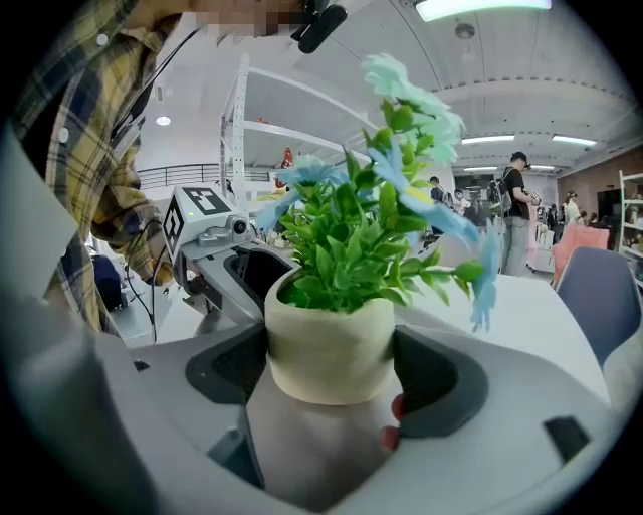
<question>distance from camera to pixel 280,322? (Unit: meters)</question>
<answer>0.07 meters</answer>
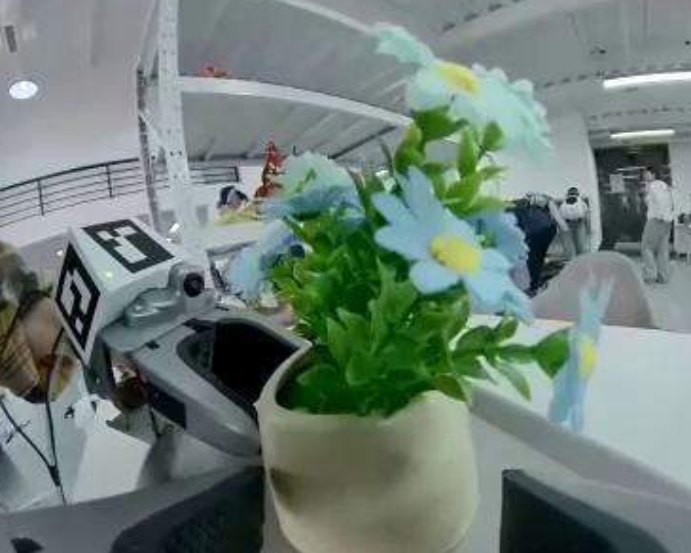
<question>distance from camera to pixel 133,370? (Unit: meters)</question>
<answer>0.15 meters</answer>
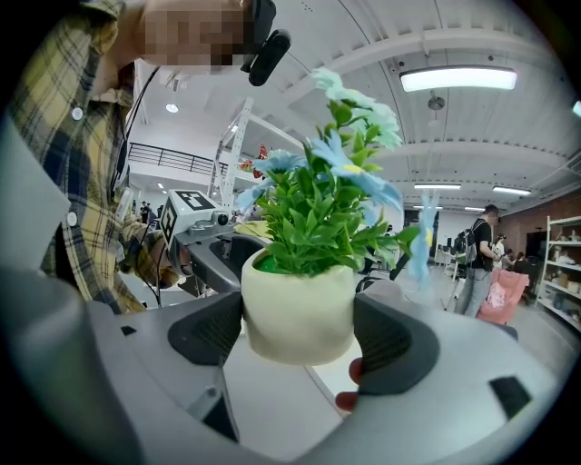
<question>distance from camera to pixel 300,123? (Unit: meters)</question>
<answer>1.31 meters</answer>
